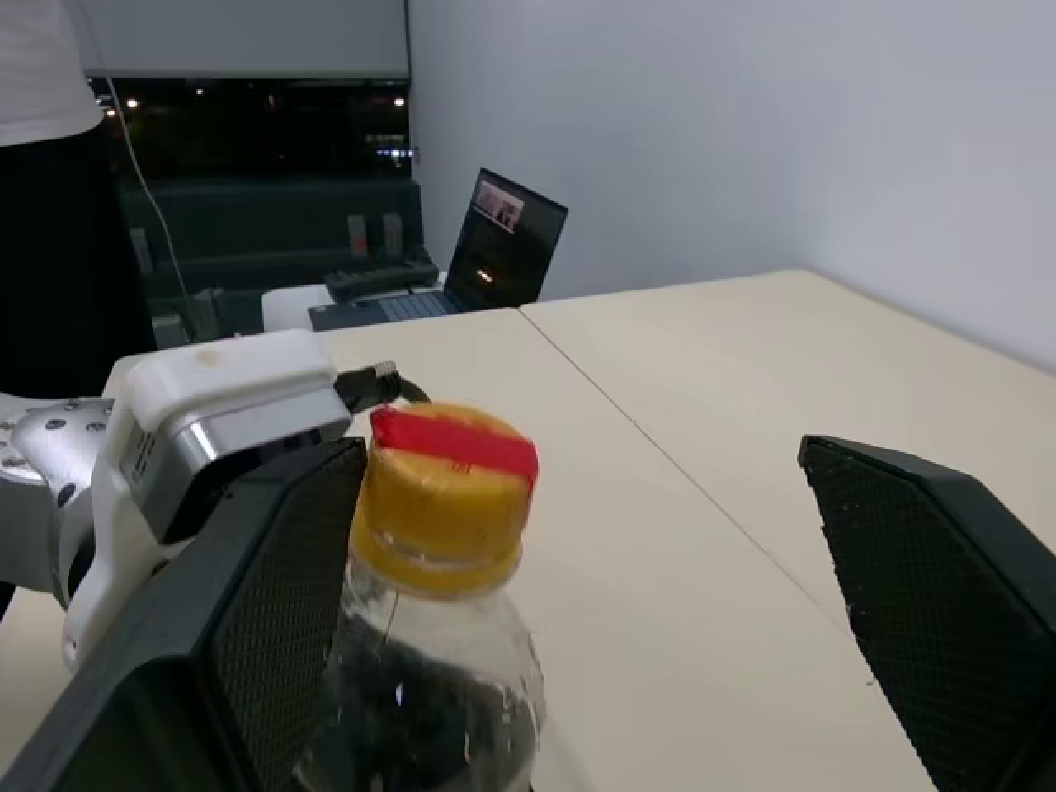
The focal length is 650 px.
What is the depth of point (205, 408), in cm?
12.1
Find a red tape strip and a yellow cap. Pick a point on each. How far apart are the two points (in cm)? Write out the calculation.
Red tape strip: at (441, 438), depth ≈ 10.3 cm
Yellow cap: at (438, 523), depth ≈ 9.6 cm
Difference in the image plane ≈ 1.2 cm
Depth difference = 10.3 − 9.6 = 0.7 cm
Distance = √(difference in the image plane² + depth difference²) = √(1.2² + 0.7²) = 1.4 cm
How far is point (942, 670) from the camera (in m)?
0.070
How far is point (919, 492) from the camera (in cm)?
7.4
